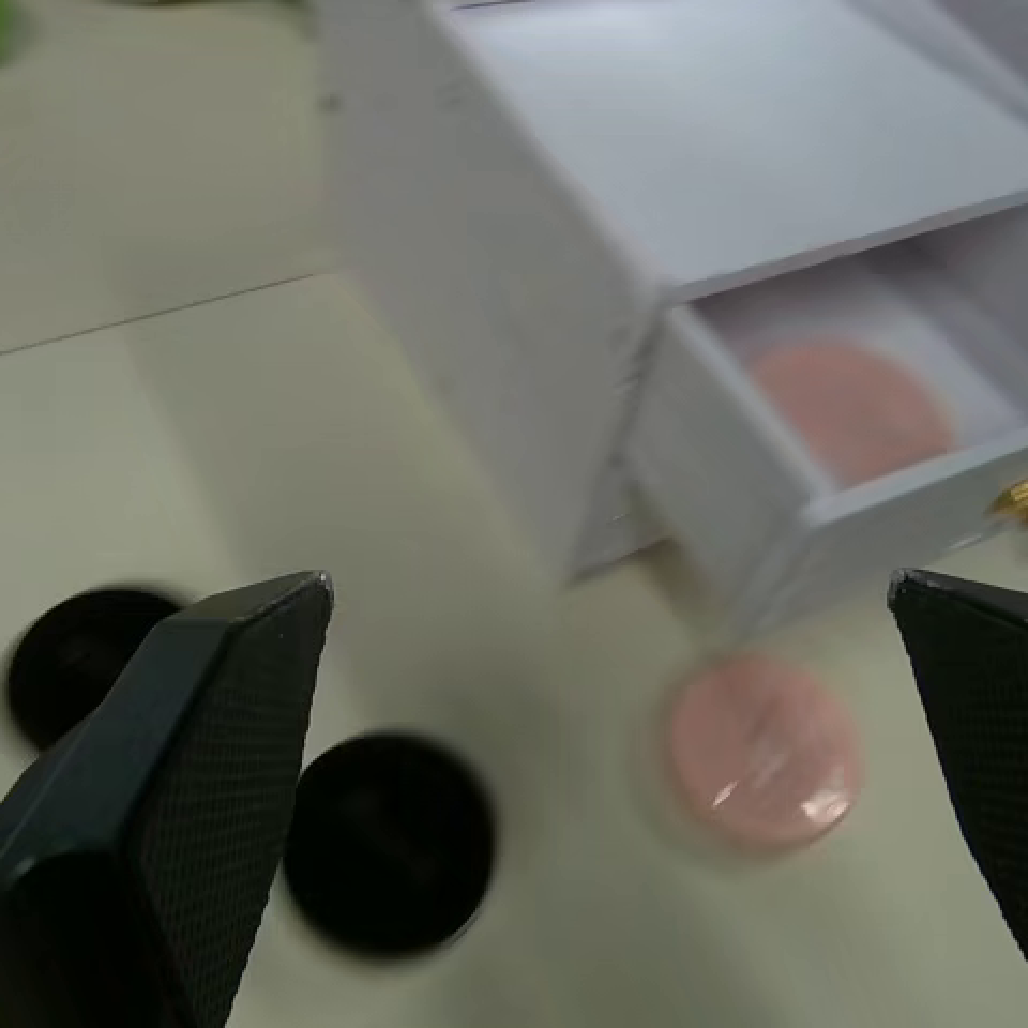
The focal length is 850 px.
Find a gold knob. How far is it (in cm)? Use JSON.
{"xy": [1022, 504], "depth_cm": 19.1}
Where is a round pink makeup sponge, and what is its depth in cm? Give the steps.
Position in the image: (765, 765)
Edges: (691, 681), (835, 825)
Size in pixels = √((835 - 691)² + (825 - 681)²) = 204 px
True size ≈ 5.4 cm
Depth = focal length · true size / size in pixels = 850 · 5.4 / 204 = 22.5 cm
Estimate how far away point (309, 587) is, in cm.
9.3
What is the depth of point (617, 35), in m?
0.241
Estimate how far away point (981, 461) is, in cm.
16.8
